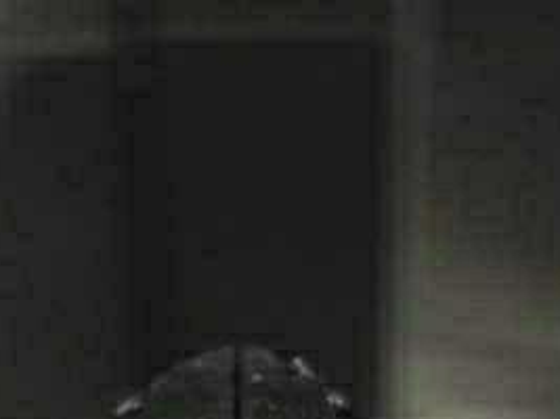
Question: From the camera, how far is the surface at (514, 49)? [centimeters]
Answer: 29.5

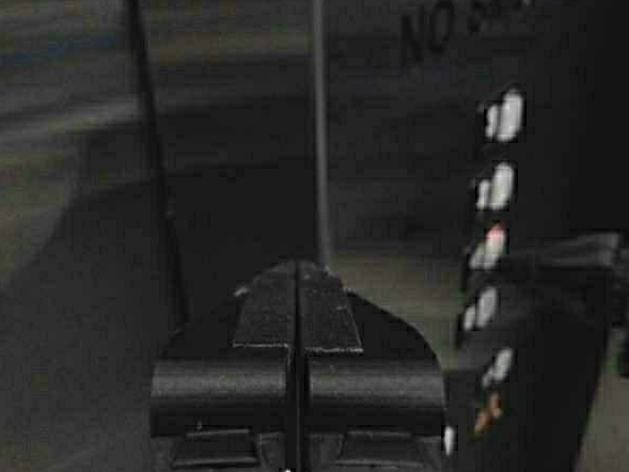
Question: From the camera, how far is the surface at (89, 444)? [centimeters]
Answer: 33.4

